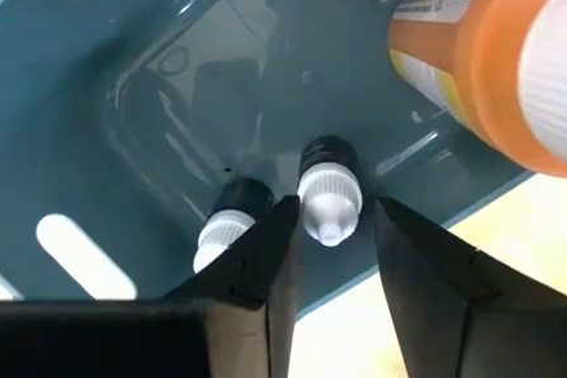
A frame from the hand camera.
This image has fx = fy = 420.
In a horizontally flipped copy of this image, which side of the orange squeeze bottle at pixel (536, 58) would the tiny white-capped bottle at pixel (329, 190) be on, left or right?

Right.

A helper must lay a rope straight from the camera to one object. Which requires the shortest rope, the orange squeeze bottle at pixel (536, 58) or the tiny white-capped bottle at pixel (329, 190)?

The orange squeeze bottle.

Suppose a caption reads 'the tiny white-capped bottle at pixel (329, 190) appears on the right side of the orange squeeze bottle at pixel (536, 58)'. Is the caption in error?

Yes.

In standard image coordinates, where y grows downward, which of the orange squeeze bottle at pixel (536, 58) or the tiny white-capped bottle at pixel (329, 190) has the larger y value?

The tiny white-capped bottle.

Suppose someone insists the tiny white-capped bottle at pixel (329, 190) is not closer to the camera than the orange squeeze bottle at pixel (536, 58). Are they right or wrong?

Right.

